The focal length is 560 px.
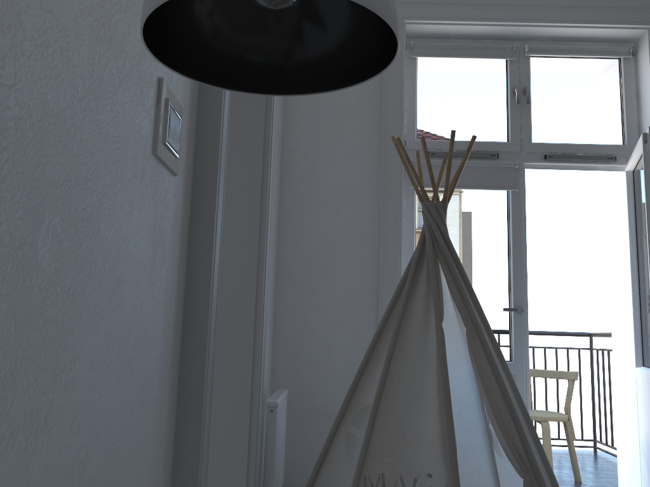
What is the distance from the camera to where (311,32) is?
0.53 m

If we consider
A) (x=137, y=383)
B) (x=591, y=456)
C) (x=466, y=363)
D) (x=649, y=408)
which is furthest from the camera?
(x=591, y=456)

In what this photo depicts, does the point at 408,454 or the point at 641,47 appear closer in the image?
the point at 408,454

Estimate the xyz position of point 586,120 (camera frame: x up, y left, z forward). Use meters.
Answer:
(0.68, -1.40, 3.01)

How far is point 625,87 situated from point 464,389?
1944mm

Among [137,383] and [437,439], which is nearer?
[137,383]

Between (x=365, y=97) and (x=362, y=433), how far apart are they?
1709mm

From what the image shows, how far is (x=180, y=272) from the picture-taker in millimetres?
1062

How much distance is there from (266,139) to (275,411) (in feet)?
3.24

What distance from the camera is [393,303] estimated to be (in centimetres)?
211

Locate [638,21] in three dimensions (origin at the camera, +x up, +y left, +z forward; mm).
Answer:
(1172, -1619, 2904)

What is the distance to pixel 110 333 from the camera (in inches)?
28.9

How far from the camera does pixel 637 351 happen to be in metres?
2.77

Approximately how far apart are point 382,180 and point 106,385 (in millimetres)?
2203

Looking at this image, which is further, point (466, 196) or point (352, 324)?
point (466, 196)

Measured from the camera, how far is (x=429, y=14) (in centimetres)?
293

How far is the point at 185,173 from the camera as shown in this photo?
3.52 feet

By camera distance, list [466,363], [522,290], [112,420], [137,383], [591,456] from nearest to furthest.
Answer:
1. [112,420]
2. [137,383]
3. [466,363]
4. [522,290]
5. [591,456]

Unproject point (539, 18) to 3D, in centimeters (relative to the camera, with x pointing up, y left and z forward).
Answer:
(119, -111, 292)

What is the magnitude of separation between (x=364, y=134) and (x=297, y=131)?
1.13ft

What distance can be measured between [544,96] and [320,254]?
149 cm

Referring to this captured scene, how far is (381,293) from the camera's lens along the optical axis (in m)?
2.71

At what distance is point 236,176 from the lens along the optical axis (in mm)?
2002
